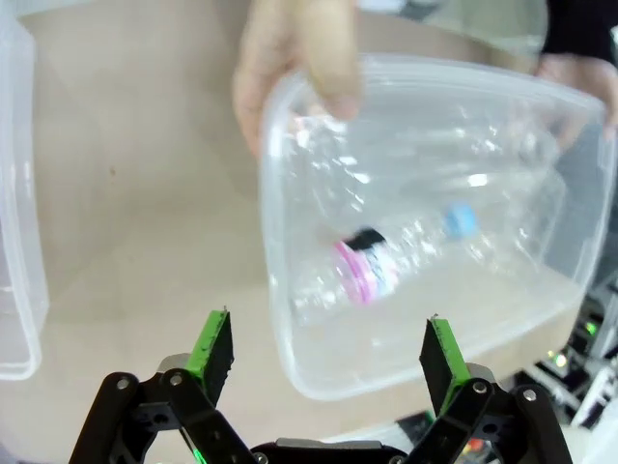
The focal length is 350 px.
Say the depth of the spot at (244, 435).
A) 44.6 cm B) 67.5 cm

A) 44.6 cm

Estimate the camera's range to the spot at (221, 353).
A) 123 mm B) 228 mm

A) 123 mm

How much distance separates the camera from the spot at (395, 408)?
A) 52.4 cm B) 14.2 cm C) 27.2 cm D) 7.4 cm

A) 52.4 cm

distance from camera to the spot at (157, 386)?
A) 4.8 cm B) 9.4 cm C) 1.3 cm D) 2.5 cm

B) 9.4 cm

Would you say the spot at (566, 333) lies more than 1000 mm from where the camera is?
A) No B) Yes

A) No

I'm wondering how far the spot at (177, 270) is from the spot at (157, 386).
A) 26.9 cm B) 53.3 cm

A) 26.9 cm

